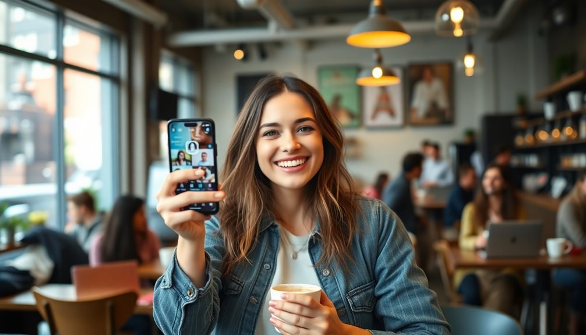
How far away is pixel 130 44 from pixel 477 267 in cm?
587

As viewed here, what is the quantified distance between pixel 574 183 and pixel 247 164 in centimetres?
701

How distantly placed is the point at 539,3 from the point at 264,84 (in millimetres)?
9847

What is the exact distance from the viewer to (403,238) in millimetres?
1521

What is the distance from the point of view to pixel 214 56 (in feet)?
36.0

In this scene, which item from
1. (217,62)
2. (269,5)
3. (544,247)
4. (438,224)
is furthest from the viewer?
(217,62)

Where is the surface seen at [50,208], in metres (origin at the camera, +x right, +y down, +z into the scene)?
(-2.66, 0.45, 6.14)

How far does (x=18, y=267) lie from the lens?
147 inches

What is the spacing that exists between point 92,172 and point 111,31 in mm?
1876

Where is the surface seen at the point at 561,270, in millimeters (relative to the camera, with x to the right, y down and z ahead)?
(2059, 785, 4273)

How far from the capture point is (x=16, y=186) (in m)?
5.42

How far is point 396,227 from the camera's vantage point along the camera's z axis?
1525mm

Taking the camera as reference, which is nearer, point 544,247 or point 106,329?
point 106,329

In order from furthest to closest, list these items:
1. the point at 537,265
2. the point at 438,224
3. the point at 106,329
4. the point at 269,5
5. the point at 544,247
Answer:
the point at 438,224 > the point at 269,5 > the point at 544,247 > the point at 537,265 > the point at 106,329

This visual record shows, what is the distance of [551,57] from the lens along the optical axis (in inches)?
377

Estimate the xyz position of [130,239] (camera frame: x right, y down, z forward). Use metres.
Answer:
(-1.16, 0.51, 3.98)

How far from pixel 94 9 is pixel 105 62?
84cm

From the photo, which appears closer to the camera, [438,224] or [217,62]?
[438,224]

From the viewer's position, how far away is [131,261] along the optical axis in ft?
12.8

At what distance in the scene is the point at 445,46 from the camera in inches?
404

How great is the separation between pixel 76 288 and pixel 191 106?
779 cm

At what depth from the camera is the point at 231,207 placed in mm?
1595

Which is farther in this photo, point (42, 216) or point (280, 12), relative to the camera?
point (280, 12)
